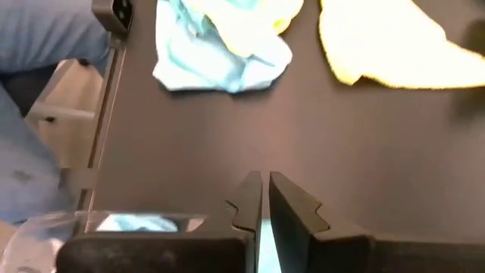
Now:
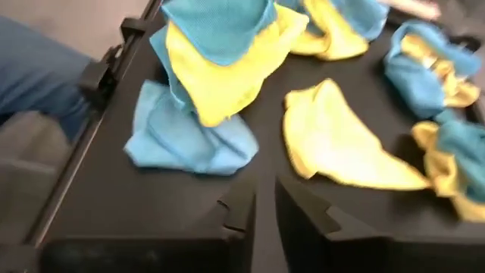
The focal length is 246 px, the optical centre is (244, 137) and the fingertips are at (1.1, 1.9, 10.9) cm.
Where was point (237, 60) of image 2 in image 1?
out of view
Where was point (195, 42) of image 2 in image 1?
out of view
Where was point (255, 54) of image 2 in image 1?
out of view
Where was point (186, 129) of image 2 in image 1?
[210, 47]
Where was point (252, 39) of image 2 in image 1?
out of view
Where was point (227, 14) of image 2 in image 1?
out of view
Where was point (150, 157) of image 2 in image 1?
[179, 80]
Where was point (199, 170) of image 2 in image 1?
[232, 89]
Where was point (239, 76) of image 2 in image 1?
out of view
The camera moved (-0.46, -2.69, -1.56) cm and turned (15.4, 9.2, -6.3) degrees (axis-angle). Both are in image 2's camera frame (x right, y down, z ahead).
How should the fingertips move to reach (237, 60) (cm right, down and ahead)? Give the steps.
Same point in image 1: out of view, so can't triangulate
Depth ~ 29.5 cm
Right of the camera = (x - centre x) * depth / focal length = (237 - 244) * 29.5 / 246 = -0.8 cm
Down from the camera = (y - centre y) * depth / focal length = (60 - 137) * 29.5 / 246 = -9.2 cm
From the fingertips = (right, down, depth) - fingertips = (-0.8, -9.2, 29.5) - (1.1, 1.9, 10.9) = (-1.9, -11.1, 18.6) cm
Between the fingers? no
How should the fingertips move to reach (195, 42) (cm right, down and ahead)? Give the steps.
Same point in image 1: out of view, so can't triangulate
Depth ~ 28.9 cm
Right of the camera = (x - centre x) * depth / focal length = (195 - 244) * 28.9 / 246 = -5.8 cm
Down from the camera = (y - centre y) * depth / focal length = (42 - 137) * 28.9 / 246 = -11.2 cm
From the fingertips = (right, down, depth) - fingertips = (-5.8, -11.2, 28.9) - (1.1, 1.9, 10.9) = (-6.9, -13.1, 18.0) cm
Between the fingers? no
